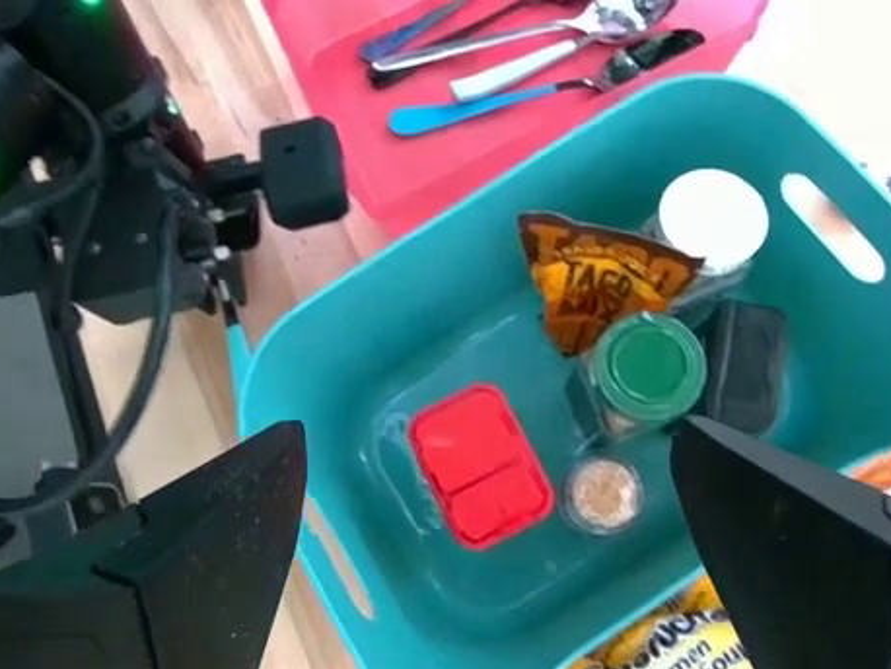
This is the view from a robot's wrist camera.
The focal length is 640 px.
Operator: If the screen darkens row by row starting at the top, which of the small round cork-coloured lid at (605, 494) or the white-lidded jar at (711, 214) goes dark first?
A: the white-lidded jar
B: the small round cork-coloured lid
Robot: A
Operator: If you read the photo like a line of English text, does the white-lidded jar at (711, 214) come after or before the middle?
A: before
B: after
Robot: B
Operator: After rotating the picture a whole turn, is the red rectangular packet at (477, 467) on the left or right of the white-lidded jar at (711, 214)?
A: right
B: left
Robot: B
